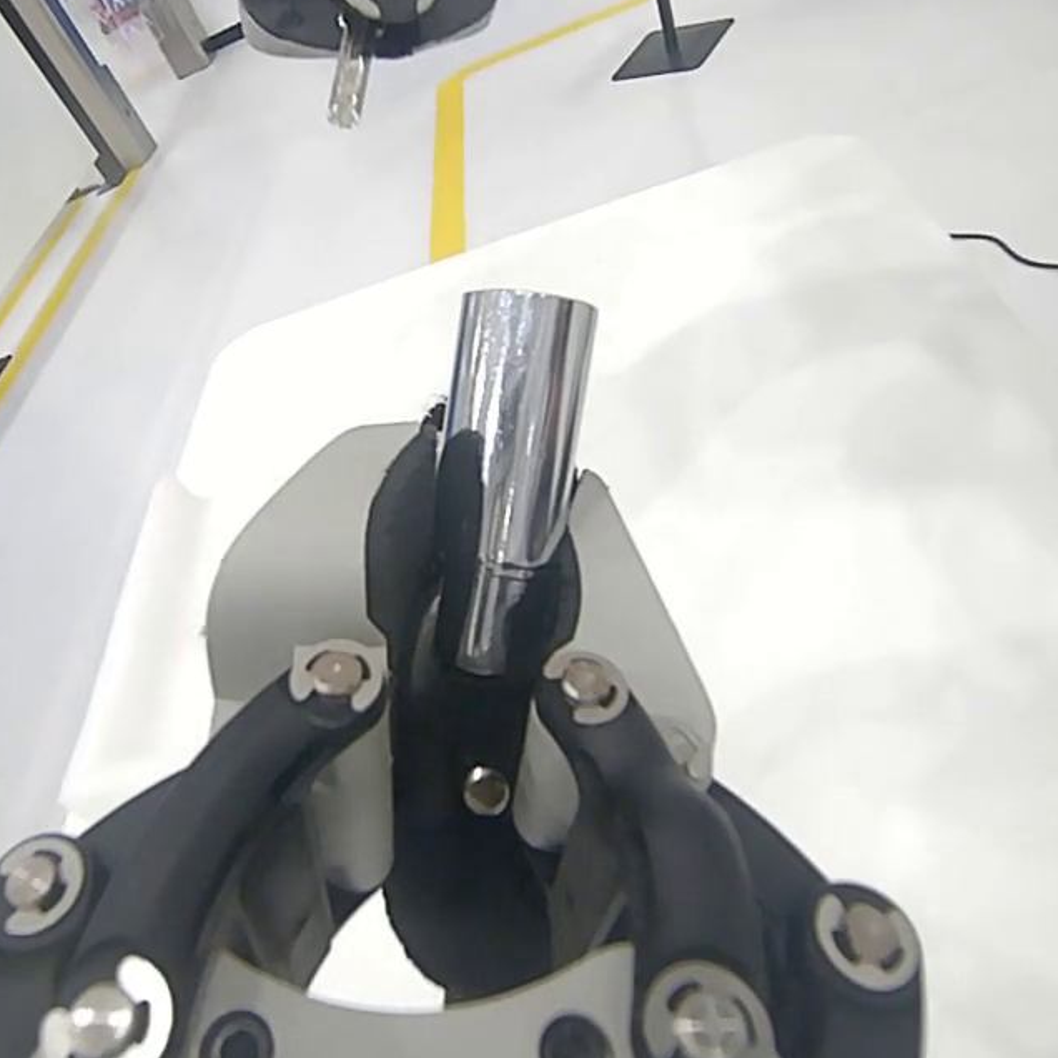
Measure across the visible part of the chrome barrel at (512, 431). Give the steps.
True size ≈ 5.2 cm
Opposite edges: (480, 675), (531, 292)
Apparent size = √((531 − 480)² + (675 − 292)²) = 386 px
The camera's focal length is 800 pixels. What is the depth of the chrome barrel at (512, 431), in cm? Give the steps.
Distance from the camera = focal length × true size / apparent size = 800 × 5.2 / 386 = 10.8 cm
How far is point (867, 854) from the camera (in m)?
0.307
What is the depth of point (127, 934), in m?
0.066
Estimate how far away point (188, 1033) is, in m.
0.062
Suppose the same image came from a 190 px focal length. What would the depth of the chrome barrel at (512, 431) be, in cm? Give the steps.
Distance from the camera = focal length × true size / apparent size = 190 × 5.2 / 386 = 2.6 cm
